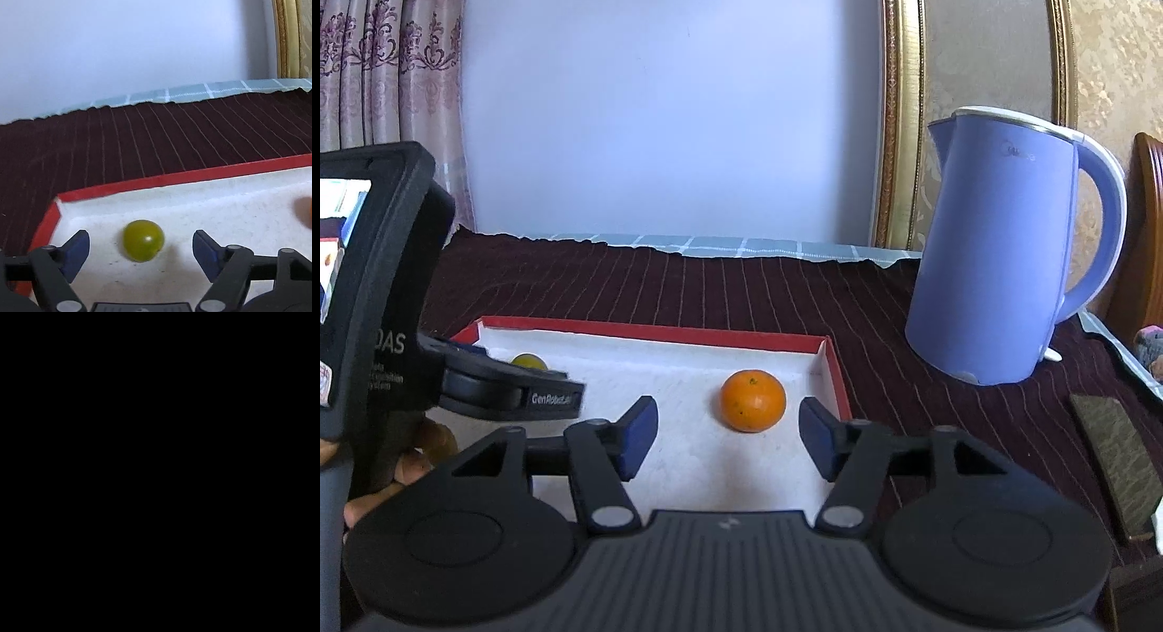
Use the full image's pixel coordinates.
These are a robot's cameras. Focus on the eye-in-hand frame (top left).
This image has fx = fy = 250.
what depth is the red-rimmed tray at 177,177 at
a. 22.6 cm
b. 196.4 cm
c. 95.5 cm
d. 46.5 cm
a
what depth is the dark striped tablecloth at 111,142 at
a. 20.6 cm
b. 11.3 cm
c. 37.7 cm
c
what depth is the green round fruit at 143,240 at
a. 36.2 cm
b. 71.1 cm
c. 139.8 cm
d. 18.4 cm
d
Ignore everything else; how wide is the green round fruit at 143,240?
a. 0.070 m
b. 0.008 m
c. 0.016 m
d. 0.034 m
d
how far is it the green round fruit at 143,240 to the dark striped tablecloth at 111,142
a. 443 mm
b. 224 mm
b
